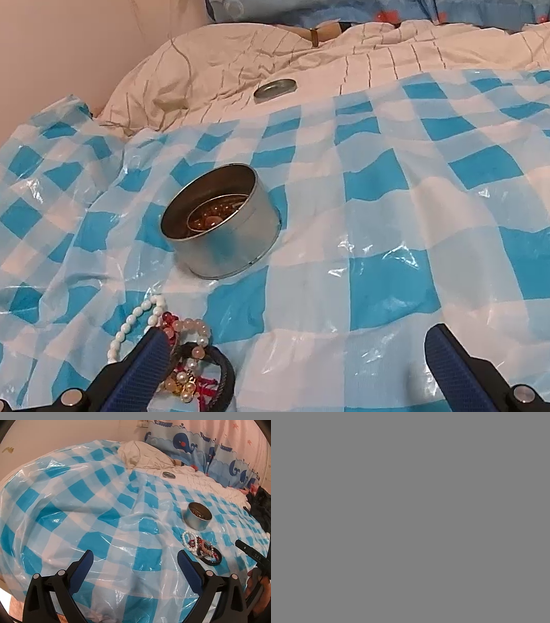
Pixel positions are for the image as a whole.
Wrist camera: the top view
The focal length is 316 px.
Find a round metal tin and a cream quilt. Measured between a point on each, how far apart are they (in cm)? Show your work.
Round metal tin: at (222, 228), depth ~ 23.0 cm
Cream quilt: at (399, 53), depth ~ 60.8 cm
Gap across the image ~ 51.6 cm
Depth gap = 60.8 - 23.0 = 37.8 cm
Total distance = sqrt(gap across the image**2 + depth gap**2) = sqrt(51.6**2 + 37.8**2) = 64.0 cm
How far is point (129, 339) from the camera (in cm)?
23.1
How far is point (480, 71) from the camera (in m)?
0.415
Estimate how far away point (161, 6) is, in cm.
93.7
